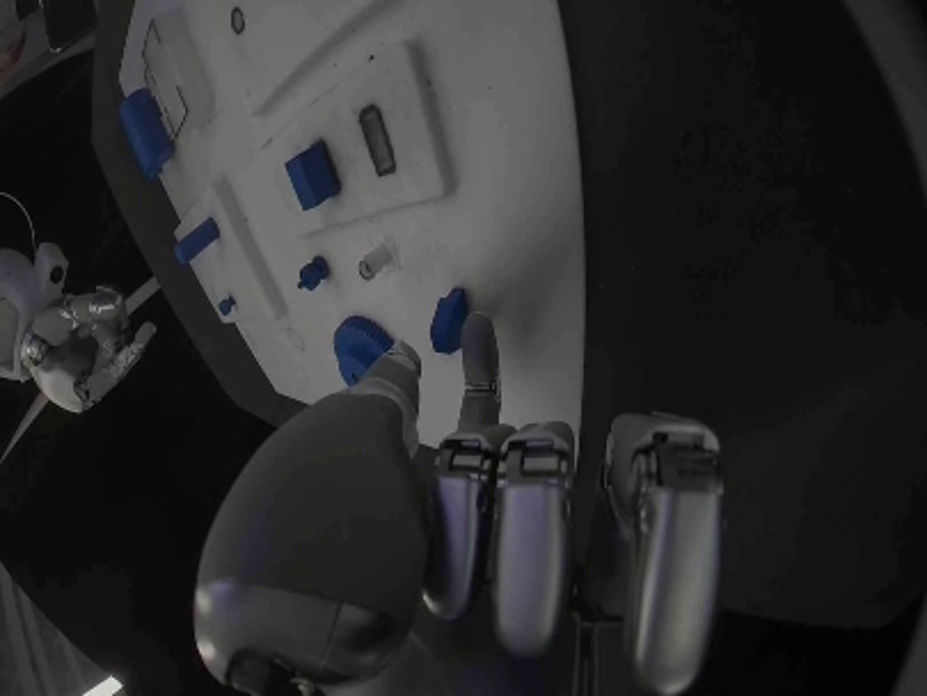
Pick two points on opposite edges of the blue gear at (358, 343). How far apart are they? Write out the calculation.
Real span ≈ 3.7 cm
Edge pixels: (339, 363), (376, 326)
Span in the image = sqrt((376 - 339)^2 + (363 - 326)^2) = 52 px
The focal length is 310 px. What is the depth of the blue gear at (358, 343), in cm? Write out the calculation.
Distance from the camera = focal length * real span / span in the image = 310 * 3.7 / 52 = 22.1 cm
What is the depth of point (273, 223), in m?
0.197
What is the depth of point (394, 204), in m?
0.131
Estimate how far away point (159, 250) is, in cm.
40.9
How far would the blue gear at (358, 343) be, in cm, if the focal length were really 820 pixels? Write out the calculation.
Distance from the camera = focal length * real span / span in the image = 820 * 3.7 / 52 = 58.3 cm
